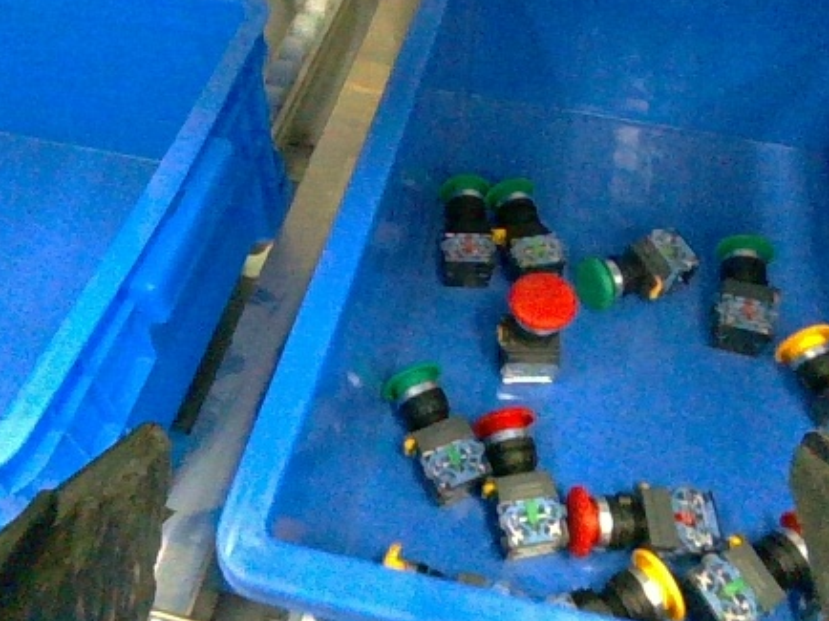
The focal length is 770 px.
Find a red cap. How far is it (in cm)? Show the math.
Pixel: (541, 300)
Opposite edges: (509, 303), (577, 303)
Apparent size = 577 − 509 = 68 px
Real size ≈ 4.0 cm
Depth = focal length × real size ÷ apparent size = 770 × 4.0 ÷ 68 = 45.3 cm
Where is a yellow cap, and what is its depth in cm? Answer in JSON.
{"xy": [807, 342], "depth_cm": 48.4}
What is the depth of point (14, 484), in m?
0.298
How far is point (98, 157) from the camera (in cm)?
61.1
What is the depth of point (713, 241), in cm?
57.4
